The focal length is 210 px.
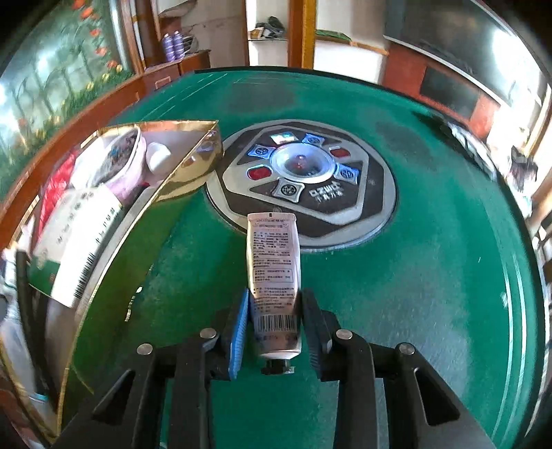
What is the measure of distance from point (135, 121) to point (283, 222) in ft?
1.235

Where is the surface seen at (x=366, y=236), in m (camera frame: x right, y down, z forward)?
(0.073, -0.001, 0.153)

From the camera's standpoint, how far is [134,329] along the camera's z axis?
0.375 feet

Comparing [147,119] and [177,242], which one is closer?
[177,242]

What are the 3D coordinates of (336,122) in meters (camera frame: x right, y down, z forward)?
(0.088, -0.161, 0.253)

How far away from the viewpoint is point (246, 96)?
309 millimetres

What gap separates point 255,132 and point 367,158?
133 mm

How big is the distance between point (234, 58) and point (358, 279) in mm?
1720

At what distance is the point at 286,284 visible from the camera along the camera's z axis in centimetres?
11.4

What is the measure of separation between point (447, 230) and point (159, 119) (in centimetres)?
43.3

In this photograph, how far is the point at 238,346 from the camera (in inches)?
3.13

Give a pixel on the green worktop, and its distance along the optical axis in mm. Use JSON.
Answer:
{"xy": [431, 276], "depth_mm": 133}

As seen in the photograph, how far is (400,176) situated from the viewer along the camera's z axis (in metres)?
0.194

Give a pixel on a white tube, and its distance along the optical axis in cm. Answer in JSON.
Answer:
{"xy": [274, 269], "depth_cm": 11.7}

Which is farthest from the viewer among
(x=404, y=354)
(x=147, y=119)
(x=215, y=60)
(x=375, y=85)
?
(x=215, y=60)

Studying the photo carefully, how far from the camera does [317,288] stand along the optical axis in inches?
5.24

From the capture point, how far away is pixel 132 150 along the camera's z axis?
0.164 metres

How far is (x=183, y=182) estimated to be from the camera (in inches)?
5.90
